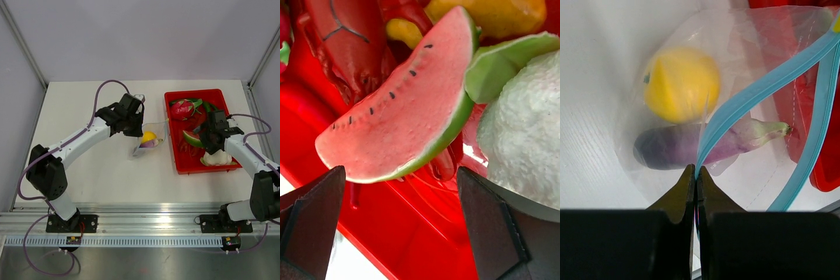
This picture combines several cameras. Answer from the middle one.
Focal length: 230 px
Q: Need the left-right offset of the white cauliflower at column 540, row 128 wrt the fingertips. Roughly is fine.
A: Right: 7 centimeters.
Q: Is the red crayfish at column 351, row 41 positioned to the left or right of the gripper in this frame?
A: Left.
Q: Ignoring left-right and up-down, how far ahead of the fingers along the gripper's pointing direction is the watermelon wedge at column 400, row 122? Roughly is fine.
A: 2 centimeters.
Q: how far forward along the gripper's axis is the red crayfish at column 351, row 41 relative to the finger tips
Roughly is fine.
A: 8 centimeters.
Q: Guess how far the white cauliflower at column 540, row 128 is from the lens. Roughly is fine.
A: 11 centimeters.
